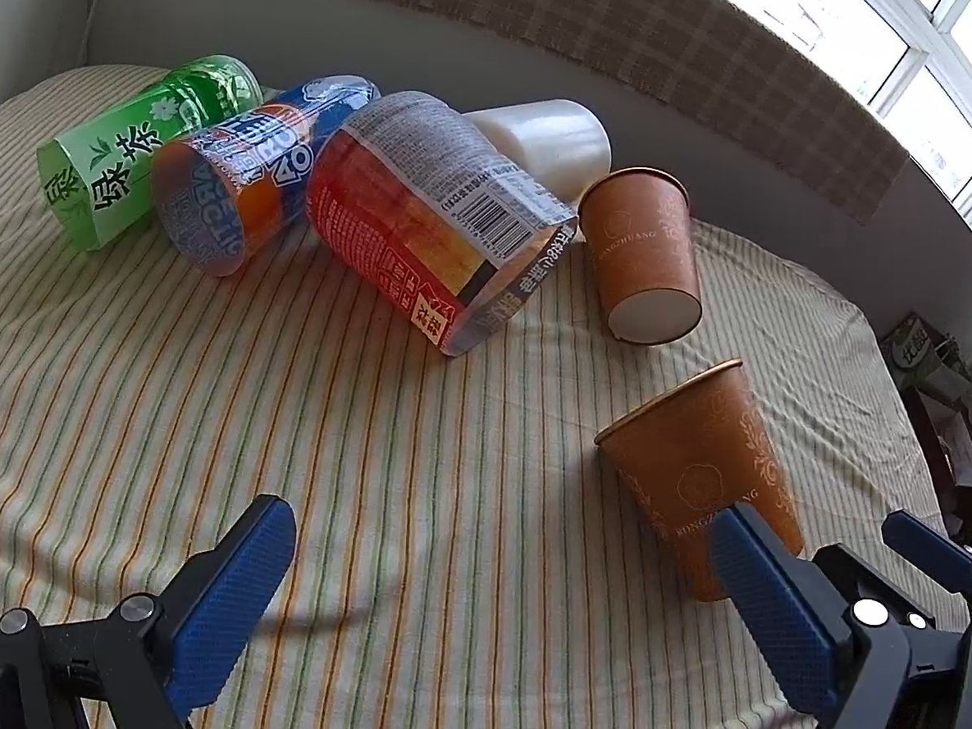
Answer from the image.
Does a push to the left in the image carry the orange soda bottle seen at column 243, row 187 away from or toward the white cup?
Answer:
away from
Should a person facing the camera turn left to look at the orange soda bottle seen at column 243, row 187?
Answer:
no
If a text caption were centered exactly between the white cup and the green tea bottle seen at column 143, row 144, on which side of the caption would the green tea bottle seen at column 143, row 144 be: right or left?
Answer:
left
